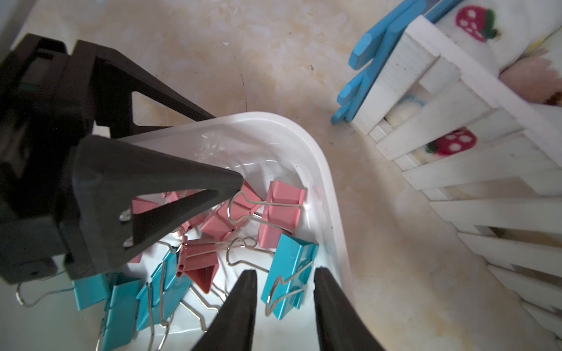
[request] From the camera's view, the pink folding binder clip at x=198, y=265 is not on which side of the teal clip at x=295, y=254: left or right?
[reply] right
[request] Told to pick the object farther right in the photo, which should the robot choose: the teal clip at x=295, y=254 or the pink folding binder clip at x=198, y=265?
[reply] the teal clip
